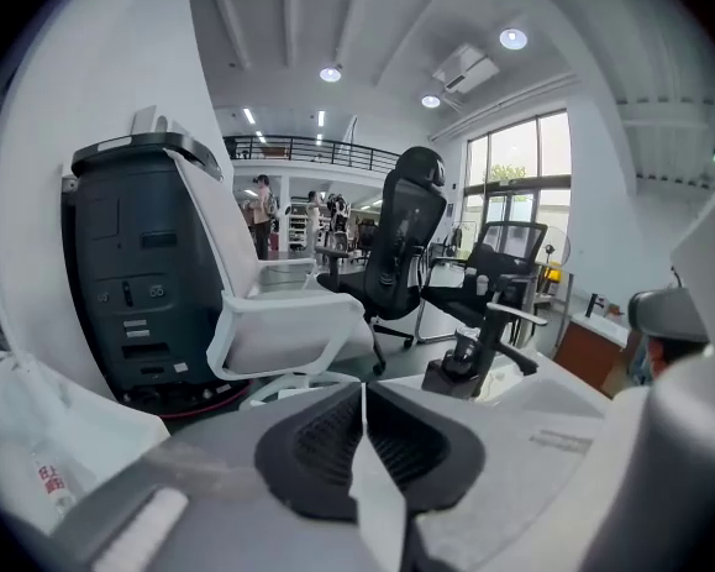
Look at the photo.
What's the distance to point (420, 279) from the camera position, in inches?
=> Its depth is about 39.2 in.
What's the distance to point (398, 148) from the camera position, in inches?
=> Its depth is about 197.5 in.
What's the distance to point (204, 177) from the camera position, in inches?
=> Its depth is about 14.4 in.
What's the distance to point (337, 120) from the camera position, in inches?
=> Its depth is about 180.6 in.
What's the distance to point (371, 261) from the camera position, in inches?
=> Its depth is about 32.8 in.
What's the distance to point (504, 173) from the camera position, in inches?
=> Its depth is about 139.5 in.
